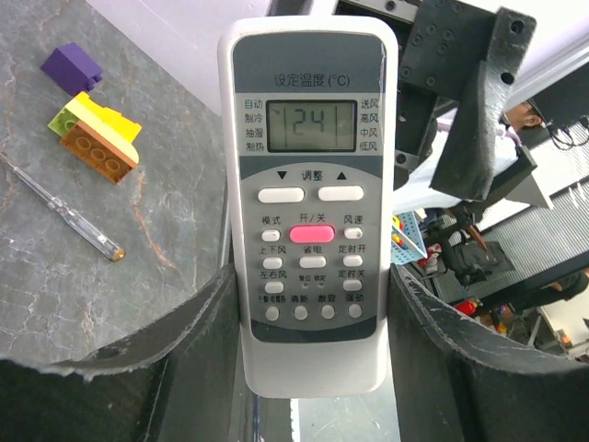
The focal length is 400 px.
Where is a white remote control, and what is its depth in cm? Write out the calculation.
Location: (306, 66)
Edges: (230, 208), (391, 205)
Size in pixels = sqrt((391 - 230)**2 + (208 - 205)**2) = 161 px
Real size ~ 5.1 cm
Depth = focal length * real size / size in pixels = 400 * 5.1 / 161 = 12.7 cm
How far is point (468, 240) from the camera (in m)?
3.93
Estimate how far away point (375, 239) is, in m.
0.13
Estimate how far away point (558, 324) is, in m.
4.37
